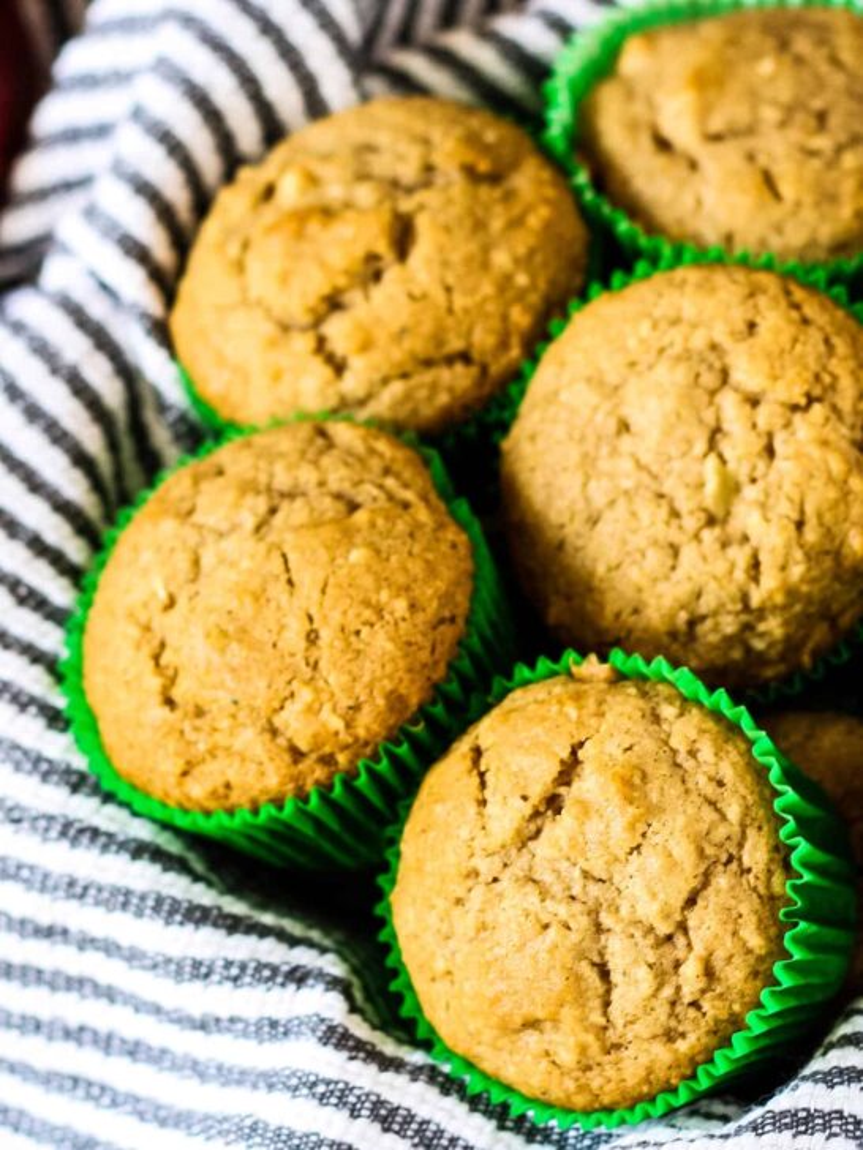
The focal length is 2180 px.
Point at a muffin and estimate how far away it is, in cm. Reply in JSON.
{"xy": [590, 890], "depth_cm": 33.3}
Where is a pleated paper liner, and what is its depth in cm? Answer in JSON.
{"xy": [800, 915], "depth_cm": 33.6}
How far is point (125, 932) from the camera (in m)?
0.380
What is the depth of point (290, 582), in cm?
36.5
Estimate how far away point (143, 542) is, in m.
0.382
